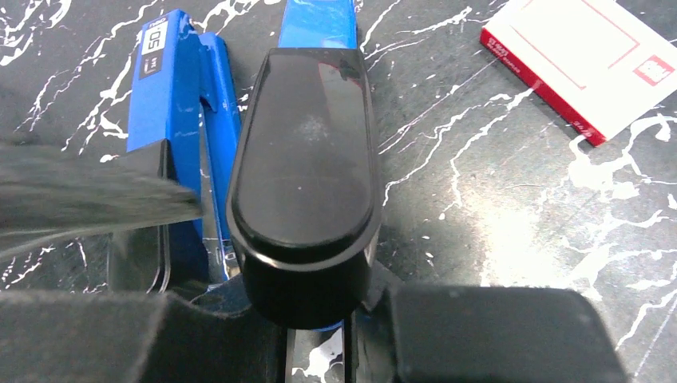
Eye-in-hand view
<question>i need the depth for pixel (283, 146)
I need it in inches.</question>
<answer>2.5 inches</answer>
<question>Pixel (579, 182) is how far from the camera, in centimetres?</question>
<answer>13.9 centimetres</answer>
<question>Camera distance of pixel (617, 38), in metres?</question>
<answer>0.132 metres</answer>
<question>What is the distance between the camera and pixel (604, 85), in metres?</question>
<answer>0.131 metres</answer>
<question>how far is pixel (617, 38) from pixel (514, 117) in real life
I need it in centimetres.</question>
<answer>4.4 centimetres</answer>
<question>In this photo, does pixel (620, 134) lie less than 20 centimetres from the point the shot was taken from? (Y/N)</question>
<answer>Y</answer>
